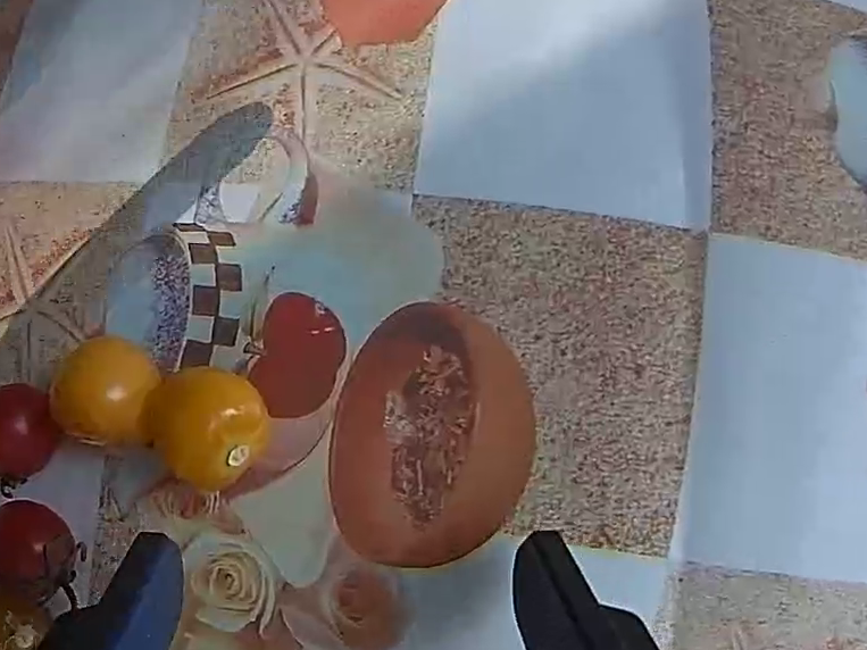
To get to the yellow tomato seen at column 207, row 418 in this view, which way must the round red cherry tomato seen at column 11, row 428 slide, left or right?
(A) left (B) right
B
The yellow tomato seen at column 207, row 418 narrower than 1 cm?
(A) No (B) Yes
A
